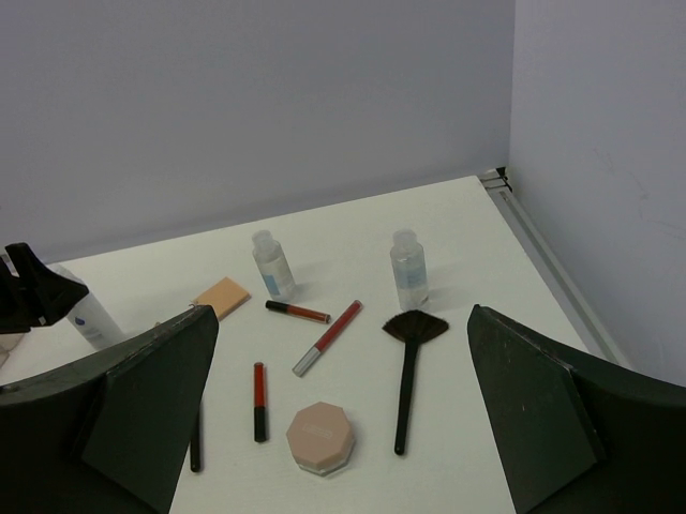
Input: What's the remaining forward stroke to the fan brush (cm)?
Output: 13.4 centimeters
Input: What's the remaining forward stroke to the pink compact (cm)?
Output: 5.5 centimeters
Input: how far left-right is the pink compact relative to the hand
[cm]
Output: left by 2.1 centimeters
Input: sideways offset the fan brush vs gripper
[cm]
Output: right by 7.8 centimeters
